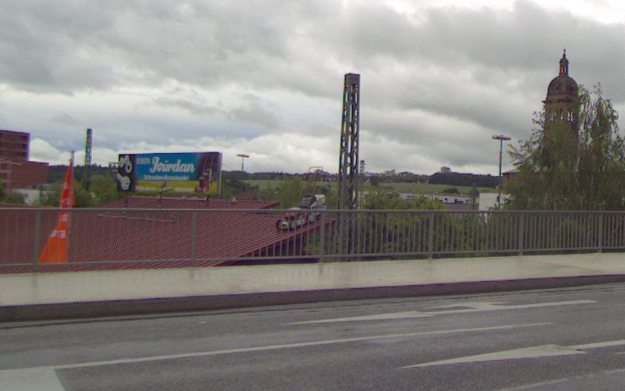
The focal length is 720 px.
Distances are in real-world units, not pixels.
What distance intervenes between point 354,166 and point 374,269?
11229 millimetres

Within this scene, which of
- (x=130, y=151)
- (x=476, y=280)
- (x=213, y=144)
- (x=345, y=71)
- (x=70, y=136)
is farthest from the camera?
(x=130, y=151)

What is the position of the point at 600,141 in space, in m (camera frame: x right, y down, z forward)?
(11.28, -2.01, 27.24)

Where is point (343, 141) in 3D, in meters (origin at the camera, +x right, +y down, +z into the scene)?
(0.94, -1.54, 21.62)

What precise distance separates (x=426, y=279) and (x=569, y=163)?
19.4 metres

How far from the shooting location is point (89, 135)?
76565 mm

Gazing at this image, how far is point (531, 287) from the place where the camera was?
26.7 feet

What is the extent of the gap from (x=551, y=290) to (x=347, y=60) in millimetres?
14542

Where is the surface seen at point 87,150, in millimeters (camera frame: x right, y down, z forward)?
(-22473, -4409, 76685)

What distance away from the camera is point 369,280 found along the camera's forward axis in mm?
8938

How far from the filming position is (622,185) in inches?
1043

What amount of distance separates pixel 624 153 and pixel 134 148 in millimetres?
25781

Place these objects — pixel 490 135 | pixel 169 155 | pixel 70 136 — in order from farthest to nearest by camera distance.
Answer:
pixel 490 135
pixel 169 155
pixel 70 136

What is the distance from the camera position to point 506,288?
27.2ft

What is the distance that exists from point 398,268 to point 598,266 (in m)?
4.15

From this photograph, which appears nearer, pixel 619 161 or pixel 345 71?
pixel 345 71

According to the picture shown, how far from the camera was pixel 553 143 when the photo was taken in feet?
95.5

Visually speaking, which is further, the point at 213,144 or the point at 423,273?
the point at 213,144

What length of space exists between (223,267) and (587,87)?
69.3ft

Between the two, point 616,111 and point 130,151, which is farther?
point 130,151

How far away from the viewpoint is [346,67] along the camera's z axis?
2193 centimetres

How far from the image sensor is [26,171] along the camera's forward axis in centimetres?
1194

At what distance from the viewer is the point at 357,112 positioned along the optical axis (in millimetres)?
22012
